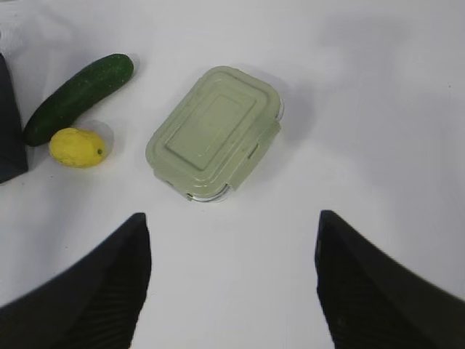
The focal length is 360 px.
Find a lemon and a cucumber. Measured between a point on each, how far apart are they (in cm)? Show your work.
Lemon: at (75, 147), depth ≈ 41.1 cm
Cucumber: at (109, 73), depth ≈ 46.1 cm
Offset in the image plane ≈ 10.0 cm
Depth offset = 46.1 − 41.1 = 5.0 cm
Straight-line distance = √(offset in the image plane² + depth offset²) = √(10.0² + 5.0²) = 11.2 cm
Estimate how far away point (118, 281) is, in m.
0.090
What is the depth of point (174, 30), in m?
0.509
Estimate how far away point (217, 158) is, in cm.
34.4
